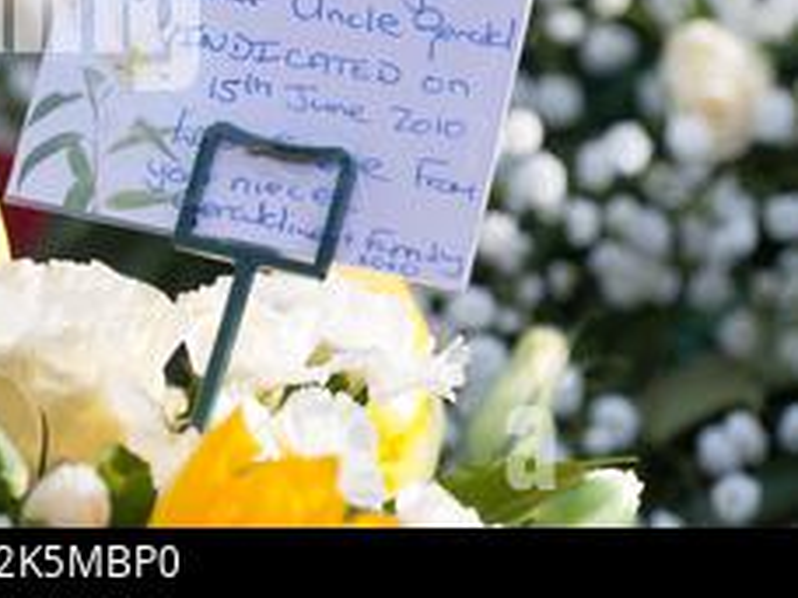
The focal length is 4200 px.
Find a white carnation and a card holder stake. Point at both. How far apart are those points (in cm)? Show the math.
White carnation: at (26, 358), depth ≈ 84.4 cm
Card holder stake: at (250, 250), depth ≈ 89.5 cm
Offset in the image plane ≈ 5.2 cm
Depth offset = 89.5 - 84.4 = 5.1 cm
Straight-line distance = √(offset in the image plane² + depth offset²) = √(5.2² + 5.1²) = 7.3 cm
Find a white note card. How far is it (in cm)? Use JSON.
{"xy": [281, 68], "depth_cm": 90.0}
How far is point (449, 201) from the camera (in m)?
0.889
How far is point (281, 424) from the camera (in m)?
0.839
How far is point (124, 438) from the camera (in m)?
0.848
